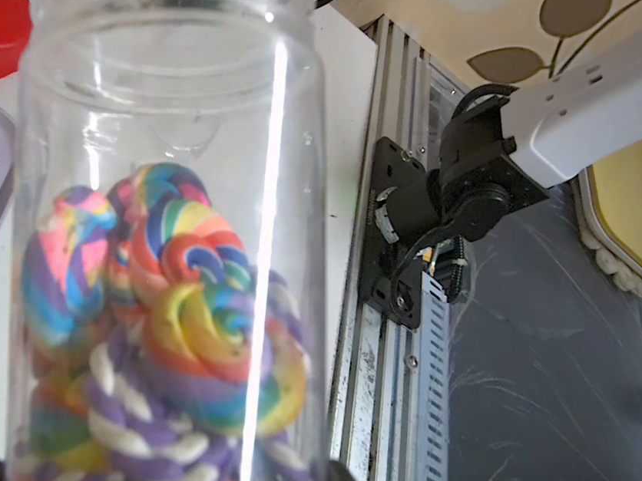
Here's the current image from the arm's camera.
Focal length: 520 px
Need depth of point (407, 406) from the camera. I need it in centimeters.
50.3 cm

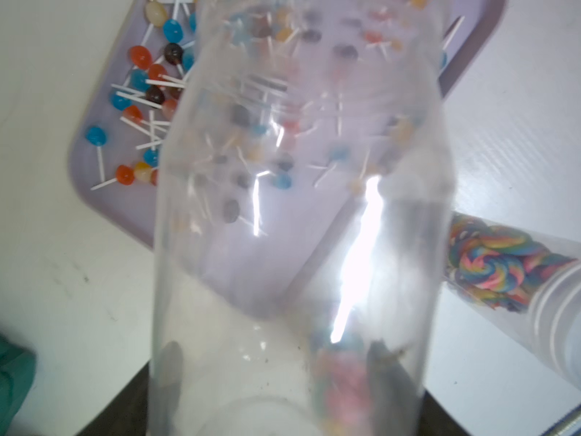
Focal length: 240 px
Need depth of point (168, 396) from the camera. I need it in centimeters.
8.0 cm

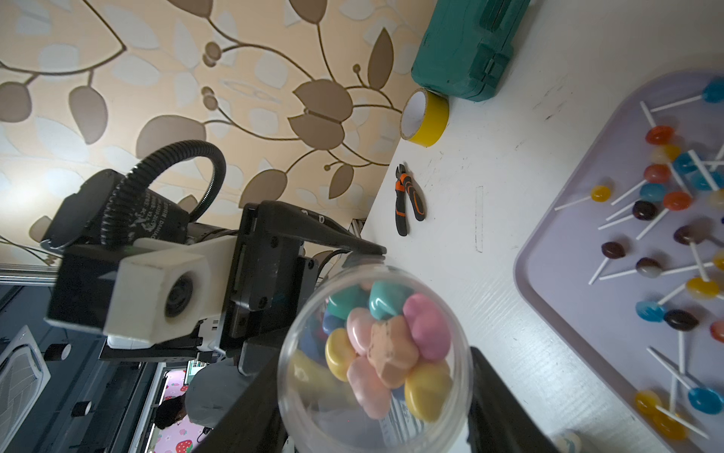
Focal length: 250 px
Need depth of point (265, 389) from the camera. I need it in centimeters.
7.7 cm

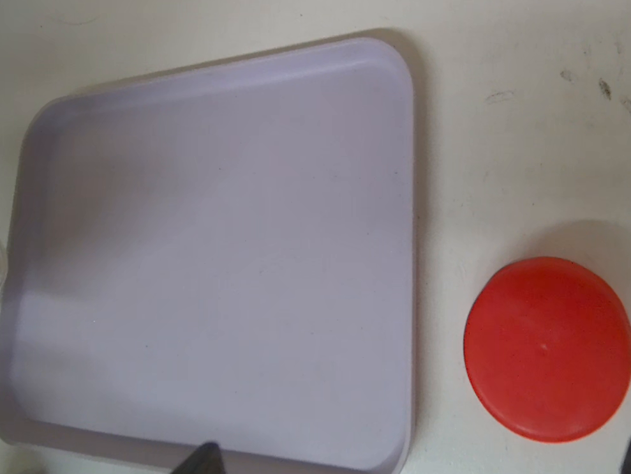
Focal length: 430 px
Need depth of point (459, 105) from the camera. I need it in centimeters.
21.3 cm

